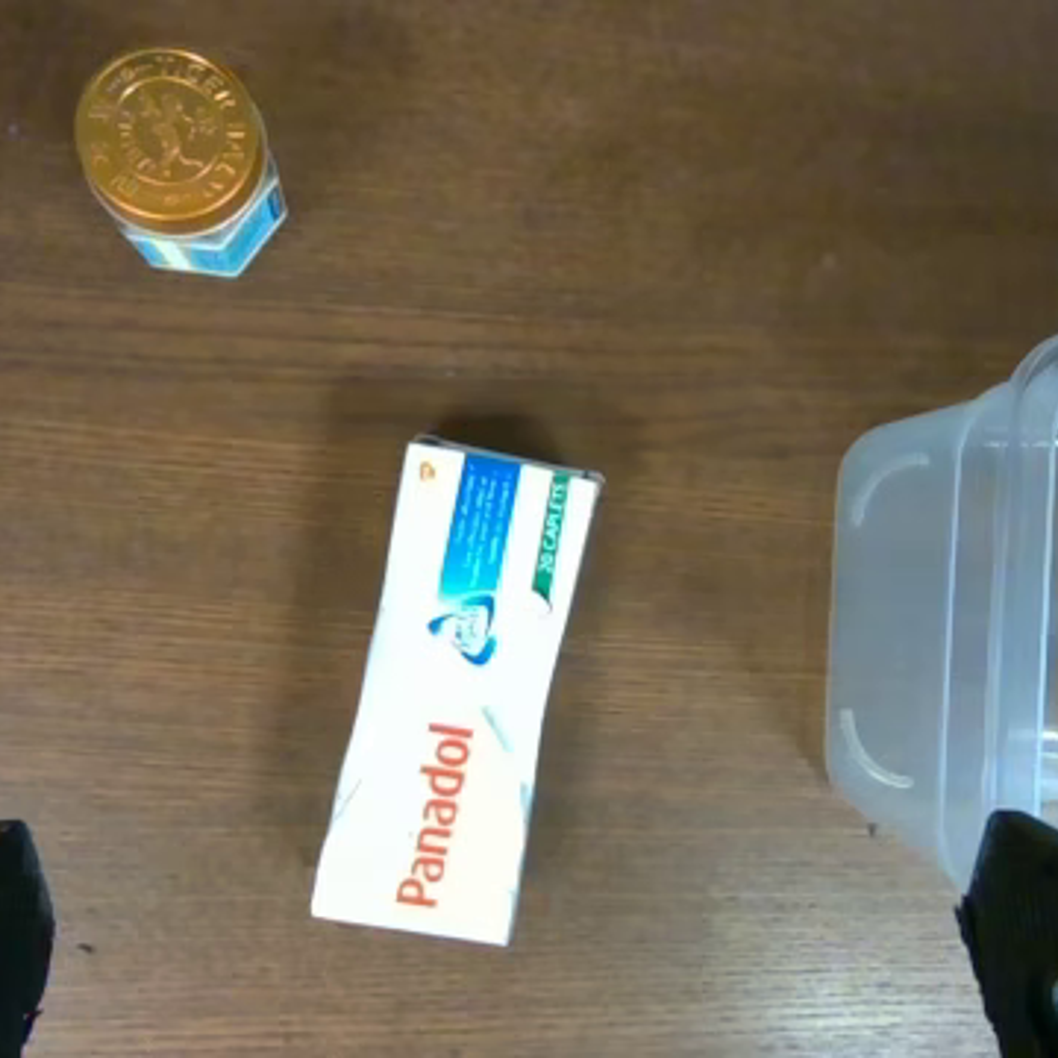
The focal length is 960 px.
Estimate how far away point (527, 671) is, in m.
0.237
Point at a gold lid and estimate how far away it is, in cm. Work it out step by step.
Position in the image: (171, 136)
Edge pixels: (77, 141), (263, 141)
Size in pixels = 263 - 77 = 186 px
True size ≈ 3.9 cm
Depth = focal length * true size / size in pixels = 960 * 3.9 / 186 = 20.1 cm
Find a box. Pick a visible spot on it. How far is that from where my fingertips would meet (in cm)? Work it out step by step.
Where the fingertips would meet: at (509, 869), depth ≈ 9.5 cm
Box: at (427, 839), depth ≈ 23.5 cm
Ahead = object depth - fingertip depth = 23.5 - 9.5 = 14.0 cm
Right of the fingertips ≈ -2.2 cm
Down from the fingertips ≈ 4.2 cm
Total distance = sqrt(ahead^2 + right^2 + down^2) = sqrt(14.0^2 + (-2.2)^2 + 4.2^2) = 14.8 cm
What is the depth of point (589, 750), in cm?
27.1
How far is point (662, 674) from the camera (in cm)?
27.5
